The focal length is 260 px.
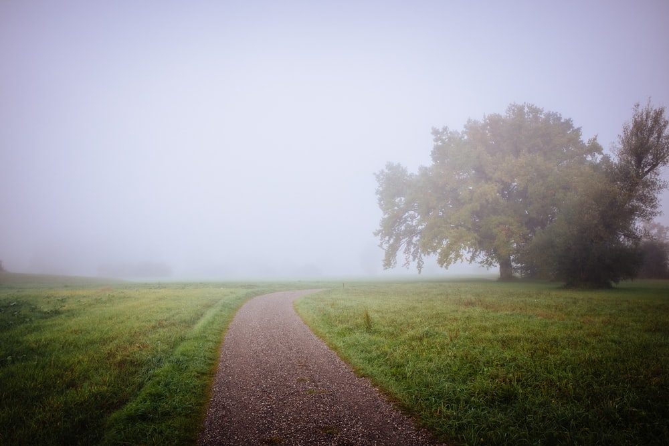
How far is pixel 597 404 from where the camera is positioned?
5133mm

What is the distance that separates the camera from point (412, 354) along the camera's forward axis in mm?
7906

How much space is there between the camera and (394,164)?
41.0 m

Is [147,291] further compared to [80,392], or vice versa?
[147,291]

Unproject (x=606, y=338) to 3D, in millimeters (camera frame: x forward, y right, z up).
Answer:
(8742, 9093, -3848)

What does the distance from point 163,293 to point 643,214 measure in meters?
43.6

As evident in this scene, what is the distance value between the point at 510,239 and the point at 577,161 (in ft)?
42.8

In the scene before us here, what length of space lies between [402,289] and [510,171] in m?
19.7

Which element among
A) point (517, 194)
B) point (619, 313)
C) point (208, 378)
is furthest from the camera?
point (517, 194)

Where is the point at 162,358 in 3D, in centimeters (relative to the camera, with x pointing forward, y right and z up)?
(831, -548, -432)

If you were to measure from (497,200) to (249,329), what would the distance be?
104 ft

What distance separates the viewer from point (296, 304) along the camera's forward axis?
61.9 ft

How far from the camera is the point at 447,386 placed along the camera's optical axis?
5934mm

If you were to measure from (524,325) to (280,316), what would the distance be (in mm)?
11654

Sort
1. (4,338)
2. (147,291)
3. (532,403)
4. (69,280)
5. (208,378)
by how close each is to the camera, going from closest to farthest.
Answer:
1. (532,403)
2. (208,378)
3. (4,338)
4. (147,291)
5. (69,280)

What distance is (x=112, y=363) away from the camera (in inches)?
311

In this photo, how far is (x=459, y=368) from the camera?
698 cm

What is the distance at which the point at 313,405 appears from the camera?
5.48 metres

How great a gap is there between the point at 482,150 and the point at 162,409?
3862cm

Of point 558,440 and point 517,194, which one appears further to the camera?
point 517,194

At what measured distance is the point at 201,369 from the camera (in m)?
7.52

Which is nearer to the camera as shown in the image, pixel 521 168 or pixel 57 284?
pixel 521 168

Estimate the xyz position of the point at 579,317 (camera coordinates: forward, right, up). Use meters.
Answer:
(11.81, 11.08, -4.29)
